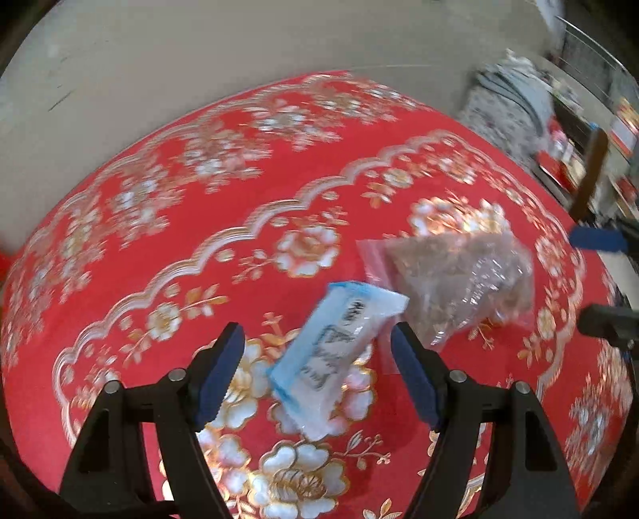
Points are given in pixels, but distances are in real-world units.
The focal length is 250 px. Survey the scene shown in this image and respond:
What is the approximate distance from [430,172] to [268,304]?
0.673 feet

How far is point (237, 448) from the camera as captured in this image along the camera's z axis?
0.107 meters

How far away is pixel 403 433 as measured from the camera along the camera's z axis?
0.112 meters

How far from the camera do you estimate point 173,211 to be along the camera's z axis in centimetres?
19.9

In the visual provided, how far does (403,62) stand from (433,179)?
1.892 feet

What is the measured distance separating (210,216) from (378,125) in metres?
0.231

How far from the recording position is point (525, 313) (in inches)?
4.81

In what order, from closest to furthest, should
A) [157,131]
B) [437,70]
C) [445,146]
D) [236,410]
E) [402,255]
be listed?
[236,410], [402,255], [445,146], [157,131], [437,70]

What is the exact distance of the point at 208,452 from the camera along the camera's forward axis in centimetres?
10.3

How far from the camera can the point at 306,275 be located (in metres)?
0.165

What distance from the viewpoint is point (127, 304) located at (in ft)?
0.496

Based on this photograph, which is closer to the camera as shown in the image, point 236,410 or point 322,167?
point 236,410

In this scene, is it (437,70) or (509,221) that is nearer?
(509,221)

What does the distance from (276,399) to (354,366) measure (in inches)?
1.93

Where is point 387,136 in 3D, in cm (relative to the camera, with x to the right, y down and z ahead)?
(8.5, -15.3, 25.8)

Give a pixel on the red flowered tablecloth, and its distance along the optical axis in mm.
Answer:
(160, 248), 178 mm

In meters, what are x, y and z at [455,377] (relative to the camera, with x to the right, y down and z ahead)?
(0.049, 0.040, 0.069)

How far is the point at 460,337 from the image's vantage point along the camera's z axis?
140 millimetres
